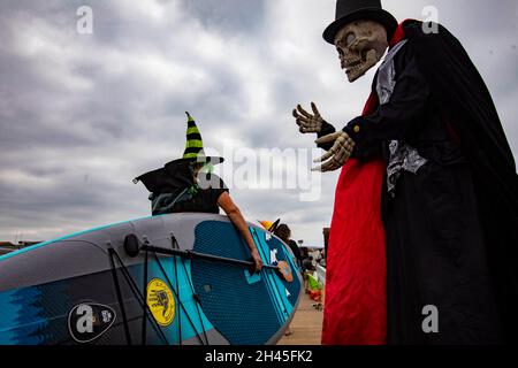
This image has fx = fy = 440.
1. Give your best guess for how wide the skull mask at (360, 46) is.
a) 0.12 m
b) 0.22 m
b
